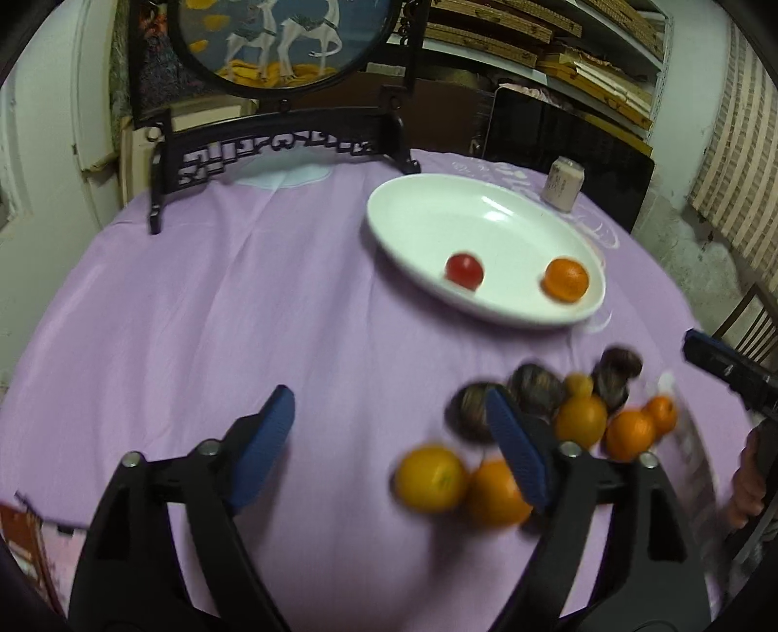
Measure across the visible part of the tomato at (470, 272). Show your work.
Actual size ≈ 3.2 cm
Edges: (447, 261), (483, 279)
Apparent size = √((483 − 447)² + (279 − 261)²) = 40 px
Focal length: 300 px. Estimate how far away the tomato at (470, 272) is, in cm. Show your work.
Distance from the camera = focal length × actual size ÷ apparent size = 300 × 3.2 ÷ 40 = 24.0 cm
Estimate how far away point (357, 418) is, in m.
0.161
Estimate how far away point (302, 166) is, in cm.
41.4
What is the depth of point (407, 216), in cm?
31.3
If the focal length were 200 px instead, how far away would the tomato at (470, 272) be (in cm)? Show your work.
Distance from the camera = focal length × actual size ÷ apparent size = 200 × 3.2 ÷ 40 = 16.0 cm
